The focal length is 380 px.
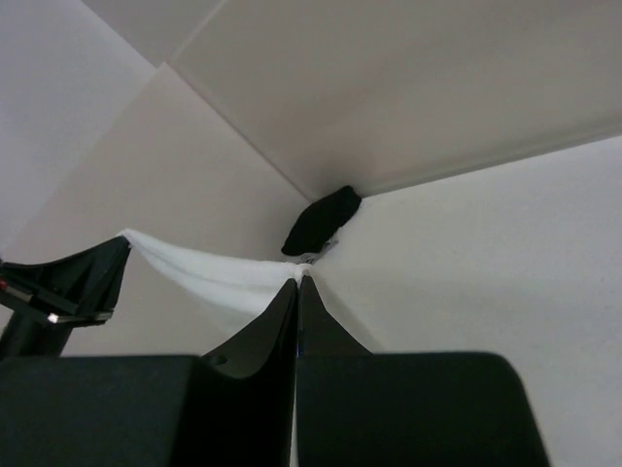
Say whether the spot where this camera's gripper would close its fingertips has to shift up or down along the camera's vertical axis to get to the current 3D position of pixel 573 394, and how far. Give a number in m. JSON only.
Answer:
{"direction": "down", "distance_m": 0.169}

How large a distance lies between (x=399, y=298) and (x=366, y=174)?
376 mm

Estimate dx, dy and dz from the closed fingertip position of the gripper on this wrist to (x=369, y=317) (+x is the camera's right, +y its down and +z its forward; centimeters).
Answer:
(11.6, 13.7, 59.4)

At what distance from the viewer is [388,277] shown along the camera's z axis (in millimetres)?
771

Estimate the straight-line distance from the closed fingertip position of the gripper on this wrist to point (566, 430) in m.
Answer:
0.46

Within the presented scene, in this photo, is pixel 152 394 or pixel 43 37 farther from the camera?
pixel 43 37

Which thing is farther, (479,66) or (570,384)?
(479,66)

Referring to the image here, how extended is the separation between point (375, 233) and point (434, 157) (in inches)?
8.32

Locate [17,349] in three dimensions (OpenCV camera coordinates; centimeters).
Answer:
(-27.9, 10.6, 35.7)

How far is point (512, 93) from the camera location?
0.65 m

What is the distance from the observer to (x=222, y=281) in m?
0.23

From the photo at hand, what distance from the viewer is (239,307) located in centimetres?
22.1

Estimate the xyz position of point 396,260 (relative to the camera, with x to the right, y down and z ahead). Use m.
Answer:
(0.171, 0.048, 0.785)

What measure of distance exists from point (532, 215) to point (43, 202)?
34.85 inches

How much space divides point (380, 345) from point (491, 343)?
0.642 feet

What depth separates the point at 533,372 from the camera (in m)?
0.50

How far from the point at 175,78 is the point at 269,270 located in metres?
0.88

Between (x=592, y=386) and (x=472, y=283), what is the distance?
0.725 ft

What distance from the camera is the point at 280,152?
1032 millimetres

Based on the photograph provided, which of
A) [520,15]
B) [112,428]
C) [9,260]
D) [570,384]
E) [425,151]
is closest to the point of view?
[112,428]

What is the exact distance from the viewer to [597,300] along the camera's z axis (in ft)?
1.62

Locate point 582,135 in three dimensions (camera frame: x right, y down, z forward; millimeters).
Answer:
(465, -174, 650)

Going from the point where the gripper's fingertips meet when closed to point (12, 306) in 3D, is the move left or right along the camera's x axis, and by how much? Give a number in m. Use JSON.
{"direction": "left", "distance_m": 0.279}

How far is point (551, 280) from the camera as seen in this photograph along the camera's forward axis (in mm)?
547

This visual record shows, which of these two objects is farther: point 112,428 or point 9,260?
point 9,260

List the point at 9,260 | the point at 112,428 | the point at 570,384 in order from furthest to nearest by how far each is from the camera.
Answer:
the point at 9,260 > the point at 570,384 > the point at 112,428

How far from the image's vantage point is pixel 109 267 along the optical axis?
15.03 inches
